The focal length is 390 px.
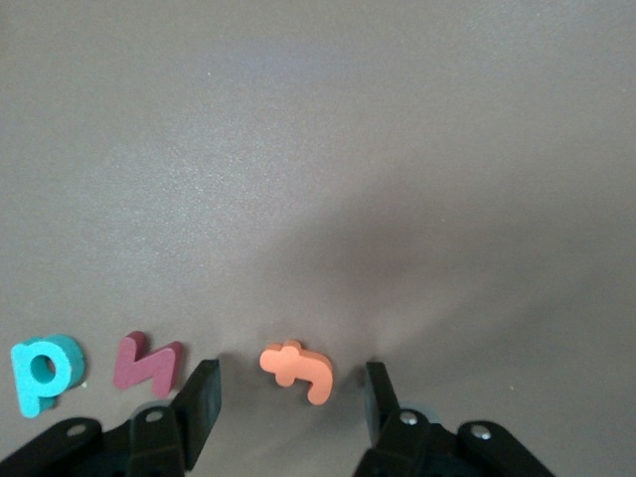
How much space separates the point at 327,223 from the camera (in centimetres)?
15.7

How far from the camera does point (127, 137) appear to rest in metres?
0.159

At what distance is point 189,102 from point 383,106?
0.258 feet

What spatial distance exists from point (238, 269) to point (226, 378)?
1.85 inches

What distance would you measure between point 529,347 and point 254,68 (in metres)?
0.158

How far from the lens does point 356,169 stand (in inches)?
6.08

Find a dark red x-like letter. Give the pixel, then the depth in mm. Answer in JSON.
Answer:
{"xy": [147, 361], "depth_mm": 155}

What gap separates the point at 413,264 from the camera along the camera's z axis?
0.511 ft

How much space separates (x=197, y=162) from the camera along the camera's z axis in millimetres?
158

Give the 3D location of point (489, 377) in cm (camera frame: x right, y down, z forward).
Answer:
(6.9, 5.6, 15.7)

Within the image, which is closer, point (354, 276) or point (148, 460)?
point (148, 460)

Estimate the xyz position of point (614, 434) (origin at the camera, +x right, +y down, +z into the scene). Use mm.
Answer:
(120, 79, 156)

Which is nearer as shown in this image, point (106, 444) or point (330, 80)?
point (106, 444)

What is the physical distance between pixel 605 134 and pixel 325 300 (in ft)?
0.419

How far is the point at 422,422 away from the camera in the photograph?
111mm

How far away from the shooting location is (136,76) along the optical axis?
0.514 feet

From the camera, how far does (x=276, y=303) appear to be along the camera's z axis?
0.524ft

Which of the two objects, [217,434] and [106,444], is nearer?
[106,444]
